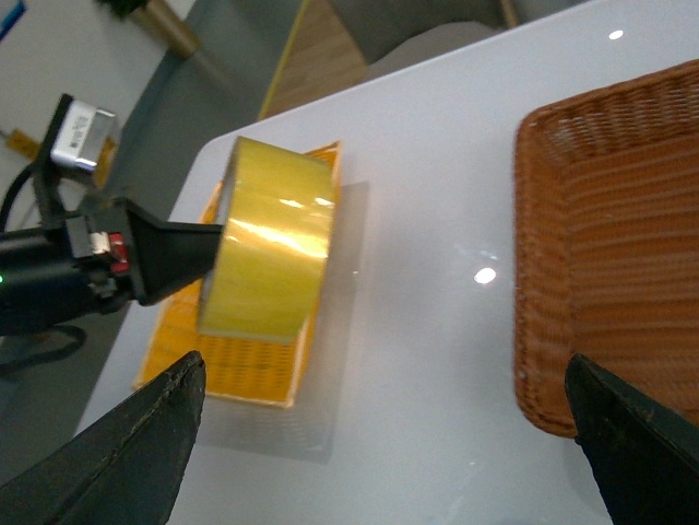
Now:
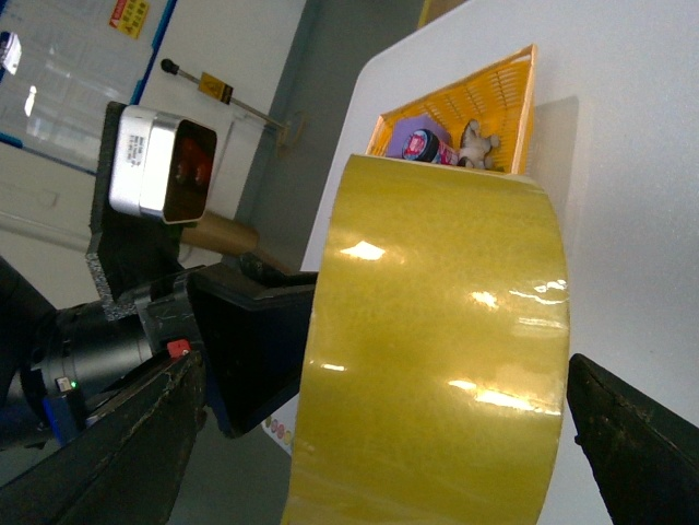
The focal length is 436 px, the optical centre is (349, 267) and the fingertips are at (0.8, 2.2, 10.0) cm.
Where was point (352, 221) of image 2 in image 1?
[247, 165]
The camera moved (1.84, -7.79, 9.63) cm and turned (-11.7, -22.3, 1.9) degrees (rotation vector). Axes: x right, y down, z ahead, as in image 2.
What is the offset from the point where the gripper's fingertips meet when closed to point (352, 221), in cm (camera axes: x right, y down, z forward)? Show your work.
In image 1: (247, 165)
Lens distortion: small
With the camera's turn undone = (247, 165) rotated by (11.7, 22.3, -1.9) degrees = (413, 67)
Parallax in y = 67 − 221 = -154 px
Pixels from centre = 67 − 267 = -200 px
Depth = (focal length × move down − pixels from centre × move ahead) ÷ parallax = (436 × (-7.79) − (-200) × 9.63) ÷ (-154) = (-3396.44 − (-1926)) ÷ (-154) = -1470.44 ÷ (-154) = 9.5 cm
Right of the camera = (x − centre x) × depth ÷ focal length = (352 − 349) × 9.5 ÷ 436 = 0.1 cm
Down from the camera = (y − centre y) × depth ÷ focal length = (221 − 267) × 9.5 ÷ 436 = -1.0 cm
From the fingertips = (right, down, depth) − fingertips = (0.1, -1.0, 9.5) − (0.8, 2.2, 10.0) = (-0.7, -3.2, -0.5) cm
Between the fingers? no
